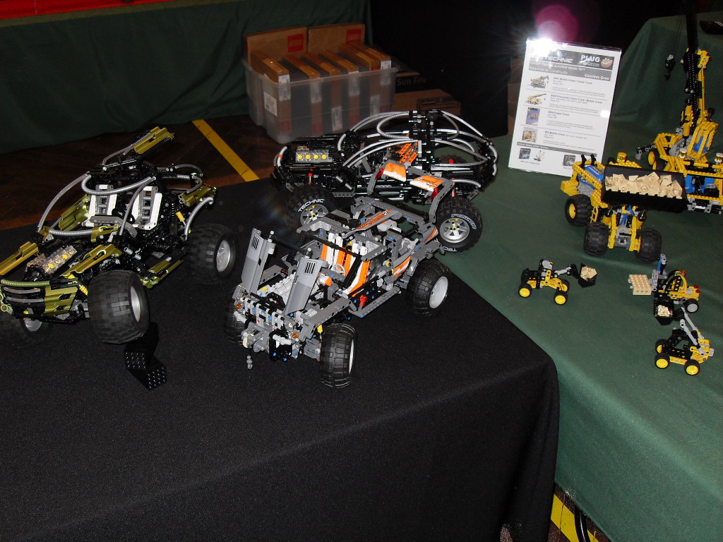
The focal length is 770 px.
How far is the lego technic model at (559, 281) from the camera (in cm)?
135.4
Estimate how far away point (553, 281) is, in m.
1.322
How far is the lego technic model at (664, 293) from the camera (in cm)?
133.3
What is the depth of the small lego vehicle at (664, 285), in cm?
133.3
